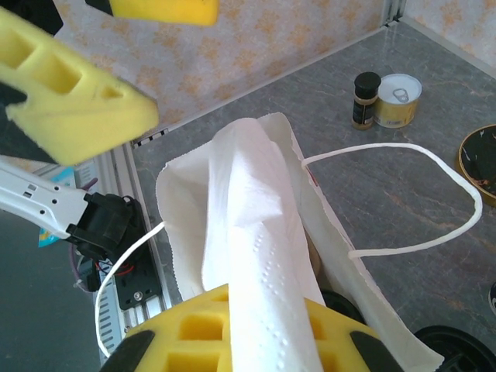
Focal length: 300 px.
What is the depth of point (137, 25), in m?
0.562
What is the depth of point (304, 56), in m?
0.772
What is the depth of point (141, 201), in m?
0.593
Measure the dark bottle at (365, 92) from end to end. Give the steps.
Actual span ≈ 10.7 cm
Opposite edges: (358, 129), (369, 72)
Span in pixels = √((369 - 358)² + (129 - 72)²) = 58 px
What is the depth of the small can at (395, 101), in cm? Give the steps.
Actual span ≈ 9.4 cm
Opposite edges: (388, 127), (404, 74)
Span in pixels = √((404 - 388)² + (127 - 74)²) = 55 px
Depth = focal length × actual span / span in pixels = 300 × 9.4 / 55 = 51.3 cm
